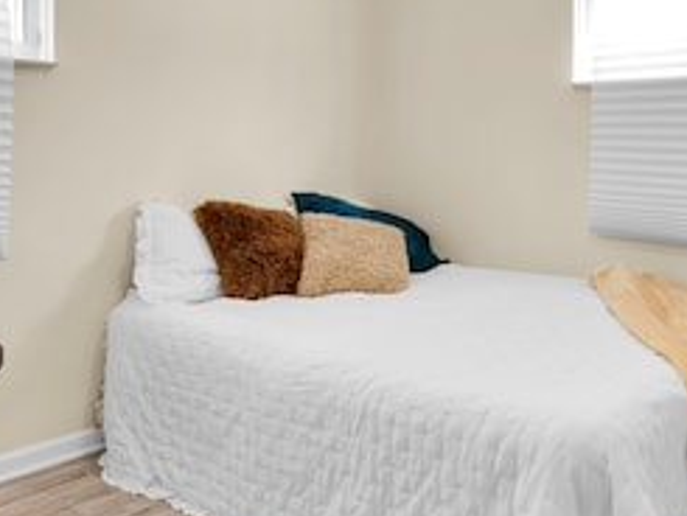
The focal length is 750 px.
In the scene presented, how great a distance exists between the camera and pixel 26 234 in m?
2.83

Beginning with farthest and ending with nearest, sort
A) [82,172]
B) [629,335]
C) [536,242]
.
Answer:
[536,242]
[82,172]
[629,335]

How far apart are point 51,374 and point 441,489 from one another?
5.59 ft

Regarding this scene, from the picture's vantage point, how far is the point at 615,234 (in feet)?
10.5

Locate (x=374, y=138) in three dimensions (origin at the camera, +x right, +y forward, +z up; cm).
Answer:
(18, 407, 67)

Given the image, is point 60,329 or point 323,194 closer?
point 60,329

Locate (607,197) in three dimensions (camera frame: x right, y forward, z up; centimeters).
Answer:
(116, 318, 27)

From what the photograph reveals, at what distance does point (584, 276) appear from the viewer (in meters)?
3.36

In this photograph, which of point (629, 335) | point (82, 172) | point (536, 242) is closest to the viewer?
point (629, 335)

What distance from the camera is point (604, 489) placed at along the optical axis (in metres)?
1.64

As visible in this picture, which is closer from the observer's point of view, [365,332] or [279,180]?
[365,332]

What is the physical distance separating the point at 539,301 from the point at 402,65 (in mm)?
1700

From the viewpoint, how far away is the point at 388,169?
13.2 ft

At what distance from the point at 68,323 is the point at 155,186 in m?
0.62

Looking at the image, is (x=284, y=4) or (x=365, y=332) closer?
(x=365, y=332)

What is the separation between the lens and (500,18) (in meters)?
3.49

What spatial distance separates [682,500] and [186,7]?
8.47ft

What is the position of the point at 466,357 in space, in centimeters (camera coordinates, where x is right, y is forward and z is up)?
(36, 214, -27)

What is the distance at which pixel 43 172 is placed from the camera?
9.31 ft

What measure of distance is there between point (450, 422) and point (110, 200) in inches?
69.3

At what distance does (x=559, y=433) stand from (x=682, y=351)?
2.17 ft

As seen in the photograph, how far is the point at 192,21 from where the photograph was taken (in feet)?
10.5

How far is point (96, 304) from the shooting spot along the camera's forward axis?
3.07 meters
